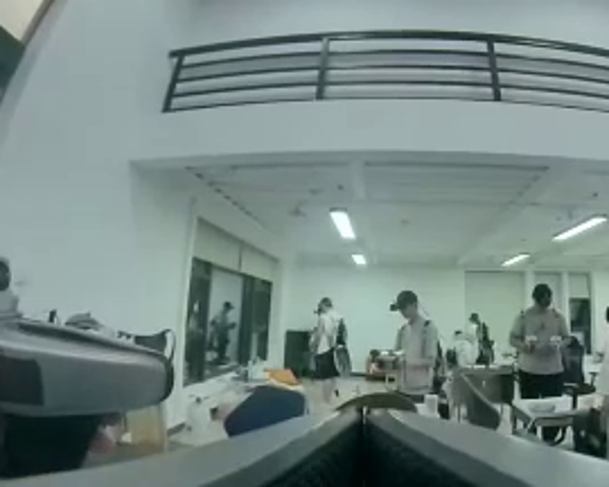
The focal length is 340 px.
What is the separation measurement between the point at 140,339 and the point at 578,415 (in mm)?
3186

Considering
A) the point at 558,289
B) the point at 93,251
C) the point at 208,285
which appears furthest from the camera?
the point at 558,289

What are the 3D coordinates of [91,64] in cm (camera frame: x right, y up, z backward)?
(-195.2, 157.1, -268.0)

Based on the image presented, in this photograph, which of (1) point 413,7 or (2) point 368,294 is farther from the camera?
(2) point 368,294

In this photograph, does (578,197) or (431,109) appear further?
(578,197)

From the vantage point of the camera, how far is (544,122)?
2.374 metres

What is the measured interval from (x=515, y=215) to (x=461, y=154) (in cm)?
254.0

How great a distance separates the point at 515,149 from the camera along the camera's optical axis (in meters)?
2.400

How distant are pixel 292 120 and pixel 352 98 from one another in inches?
26.67

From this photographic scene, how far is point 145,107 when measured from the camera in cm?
344.5

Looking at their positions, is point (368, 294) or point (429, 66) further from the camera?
point (368, 294)

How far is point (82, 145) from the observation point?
2.707m

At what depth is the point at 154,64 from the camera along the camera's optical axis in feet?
11.447

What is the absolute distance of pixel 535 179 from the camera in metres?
3.228

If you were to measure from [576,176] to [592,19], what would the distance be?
83.90 inches

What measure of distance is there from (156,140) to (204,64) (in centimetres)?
110.3

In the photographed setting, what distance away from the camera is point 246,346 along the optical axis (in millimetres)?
6567

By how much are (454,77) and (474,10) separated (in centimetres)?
126.7

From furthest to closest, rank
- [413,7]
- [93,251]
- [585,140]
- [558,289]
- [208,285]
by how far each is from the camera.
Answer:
[558,289] > [208,285] > [413,7] > [93,251] > [585,140]

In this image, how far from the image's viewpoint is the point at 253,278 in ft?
22.765

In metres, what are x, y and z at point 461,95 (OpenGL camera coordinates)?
(1.457, 1.427, -2.857)

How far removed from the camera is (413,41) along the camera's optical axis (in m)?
3.080

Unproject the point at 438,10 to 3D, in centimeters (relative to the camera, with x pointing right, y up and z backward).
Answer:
(147.1, 274.3, -328.4)
